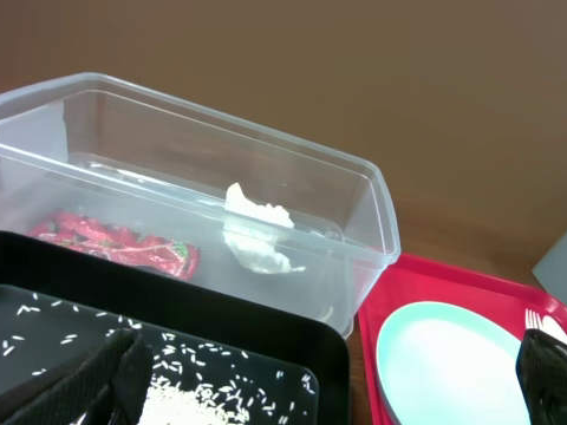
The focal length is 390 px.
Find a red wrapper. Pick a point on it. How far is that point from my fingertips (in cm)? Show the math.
Where the fingertips would meet: pixel (331, 349), depth ≈ 9.5 cm
Red wrapper: pixel (72, 230), depth ≈ 30.6 cm
Forward = object depth − fingertip depth = 30.6 − 9.5 = 21.1 cm
Right of the fingertips ≈ -21.1 cm
Down from the fingertips ≈ -2.0 cm
Distance = √(forward² + right² + down²) = √(21.1² + (-21.1)² + (-2.0)²) = 29.9 cm
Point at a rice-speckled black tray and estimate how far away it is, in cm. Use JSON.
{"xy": [46, 296], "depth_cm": 27.1}
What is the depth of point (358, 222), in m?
0.409
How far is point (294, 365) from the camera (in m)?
0.293
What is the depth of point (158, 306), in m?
0.276
